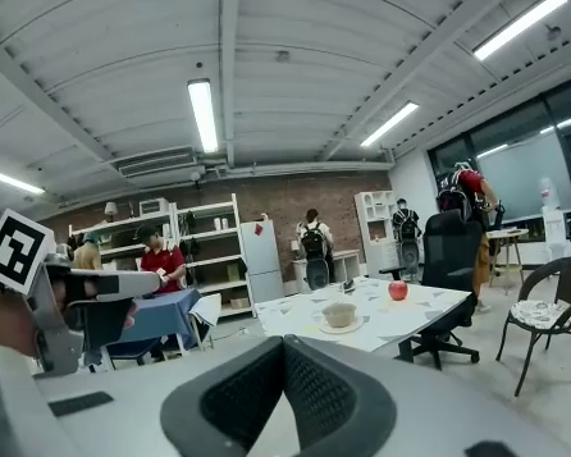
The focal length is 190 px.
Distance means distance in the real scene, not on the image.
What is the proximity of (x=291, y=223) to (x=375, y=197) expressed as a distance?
1.957m

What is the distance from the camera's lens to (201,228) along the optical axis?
11.011 feet

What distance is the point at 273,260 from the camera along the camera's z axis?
305.8 centimetres

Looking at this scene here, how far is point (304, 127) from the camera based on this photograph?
9.855ft

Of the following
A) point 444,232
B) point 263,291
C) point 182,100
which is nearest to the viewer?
point 444,232

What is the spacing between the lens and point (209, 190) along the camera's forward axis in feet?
11.641

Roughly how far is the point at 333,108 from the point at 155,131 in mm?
2534

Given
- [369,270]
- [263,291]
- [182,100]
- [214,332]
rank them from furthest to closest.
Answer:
[369,270] → [263,291] → [214,332] → [182,100]

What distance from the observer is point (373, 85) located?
2127 millimetres

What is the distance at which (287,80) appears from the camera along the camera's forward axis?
1969mm

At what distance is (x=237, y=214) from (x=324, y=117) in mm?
2026

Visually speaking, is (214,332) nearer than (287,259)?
Yes

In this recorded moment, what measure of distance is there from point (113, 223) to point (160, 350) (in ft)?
8.038

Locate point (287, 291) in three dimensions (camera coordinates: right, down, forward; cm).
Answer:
(3.9, 121.3, 363.3)

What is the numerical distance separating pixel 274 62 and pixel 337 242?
129.60 inches

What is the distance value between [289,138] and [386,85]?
166.0 cm

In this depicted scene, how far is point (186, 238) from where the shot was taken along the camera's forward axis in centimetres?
277.4

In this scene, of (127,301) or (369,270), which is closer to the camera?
(127,301)

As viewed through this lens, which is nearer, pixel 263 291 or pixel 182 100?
pixel 182 100

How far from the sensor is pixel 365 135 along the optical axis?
3.423 m

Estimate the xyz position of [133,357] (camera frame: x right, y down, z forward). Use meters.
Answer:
(-1.153, 0.959, 1.058)

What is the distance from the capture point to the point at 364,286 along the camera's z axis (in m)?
0.994

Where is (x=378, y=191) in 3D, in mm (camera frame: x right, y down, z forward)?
(2069, -848, 4100)
